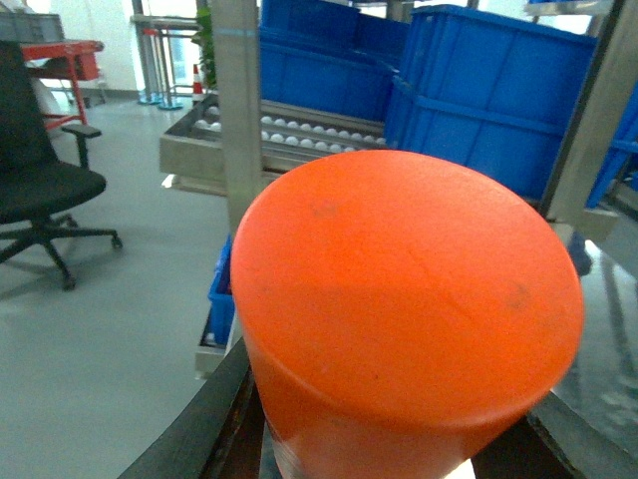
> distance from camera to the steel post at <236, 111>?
Approximately 0.662 m
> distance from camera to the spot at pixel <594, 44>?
Approximately 0.703 m
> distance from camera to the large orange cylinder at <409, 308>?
Approximately 0.061 m
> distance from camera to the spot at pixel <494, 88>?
Approximately 0.762 m
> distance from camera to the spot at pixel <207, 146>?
Approximately 0.739 m
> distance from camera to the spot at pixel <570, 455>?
Approximately 0.064 m
